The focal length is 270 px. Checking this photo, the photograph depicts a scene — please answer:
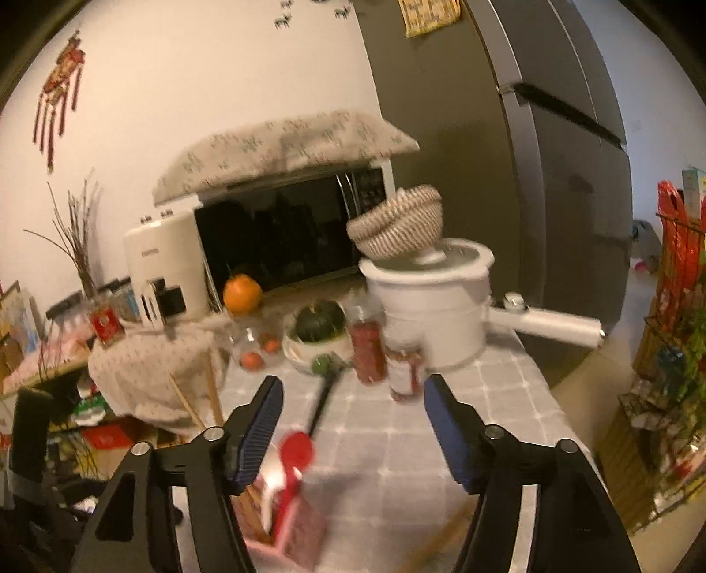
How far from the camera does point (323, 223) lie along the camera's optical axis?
58.5cm

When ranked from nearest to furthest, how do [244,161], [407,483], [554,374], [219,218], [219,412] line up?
[219,412] < [407,483] < [244,161] < [219,218] < [554,374]

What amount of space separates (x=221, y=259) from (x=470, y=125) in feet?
2.10

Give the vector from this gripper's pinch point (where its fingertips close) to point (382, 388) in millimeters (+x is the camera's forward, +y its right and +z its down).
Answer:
(310, 45, 94)

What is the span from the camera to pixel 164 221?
0.52m

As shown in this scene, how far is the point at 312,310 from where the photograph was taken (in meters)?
0.51

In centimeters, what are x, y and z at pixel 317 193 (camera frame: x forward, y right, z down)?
(55.8, -8.1, -25.6)

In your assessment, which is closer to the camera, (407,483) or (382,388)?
(407,483)

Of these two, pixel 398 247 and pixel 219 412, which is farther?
pixel 398 247

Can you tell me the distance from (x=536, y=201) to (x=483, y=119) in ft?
0.71

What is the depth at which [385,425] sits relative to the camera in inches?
14.28

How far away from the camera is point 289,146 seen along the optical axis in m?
0.49

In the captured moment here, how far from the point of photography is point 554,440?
25.3 cm

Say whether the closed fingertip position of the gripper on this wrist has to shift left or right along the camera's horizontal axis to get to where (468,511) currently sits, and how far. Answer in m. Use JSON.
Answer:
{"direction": "right", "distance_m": 0.121}

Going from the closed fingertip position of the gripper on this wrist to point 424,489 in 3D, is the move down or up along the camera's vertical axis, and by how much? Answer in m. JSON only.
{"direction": "down", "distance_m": 0.171}

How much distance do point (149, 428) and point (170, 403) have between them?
0.43 metres

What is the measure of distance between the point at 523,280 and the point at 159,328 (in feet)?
2.75

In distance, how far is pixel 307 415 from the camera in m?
0.40

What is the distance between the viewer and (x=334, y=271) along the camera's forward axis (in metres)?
0.63

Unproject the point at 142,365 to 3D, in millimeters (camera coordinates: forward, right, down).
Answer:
(541, -555, 146)

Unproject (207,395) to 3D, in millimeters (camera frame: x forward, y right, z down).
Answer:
(635, -400, 233)

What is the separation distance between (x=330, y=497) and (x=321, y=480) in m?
0.03

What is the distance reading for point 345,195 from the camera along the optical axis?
1.881ft

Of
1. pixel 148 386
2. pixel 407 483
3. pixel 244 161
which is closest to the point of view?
pixel 407 483

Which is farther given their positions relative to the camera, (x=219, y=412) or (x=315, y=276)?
(x=315, y=276)

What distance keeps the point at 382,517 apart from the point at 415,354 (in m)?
0.22

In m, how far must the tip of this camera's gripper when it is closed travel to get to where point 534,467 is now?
0.09
